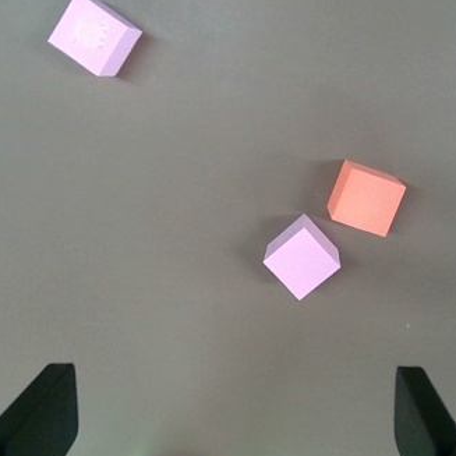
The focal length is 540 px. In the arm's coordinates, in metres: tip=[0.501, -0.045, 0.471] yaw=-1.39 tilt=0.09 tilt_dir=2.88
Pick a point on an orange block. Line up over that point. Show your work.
Orange block: at (366, 200)
Where the gripper would land: (276, 177)
Gap right in the image: about 0.097 m
Gap up in the image: about -0.017 m
Image right, in the arm's axes = (cos(yaw), sin(yaw)) = (cos(-1.39), sin(-1.39)) = (0.180, -0.984)
Image up, in the arm's axes = (-sin(yaw), cos(yaw)) = (0.984, 0.180)
Move = gap right * image right + gap up * image up = 0.097 * (0.180, -0.984) + (-0.017) * (0.984, 0.180) = (0.001, -0.099) m
Goal = tip + move = (0.501, -0.045) + (0.001, -0.099) = (0.502, -0.144) m
Length of the move = sqrt(0.001^2 + (-0.099)^2) = 0.099 m
Lined up to begin with (within 0.02 m)? 0.099 >= 0.02, so no
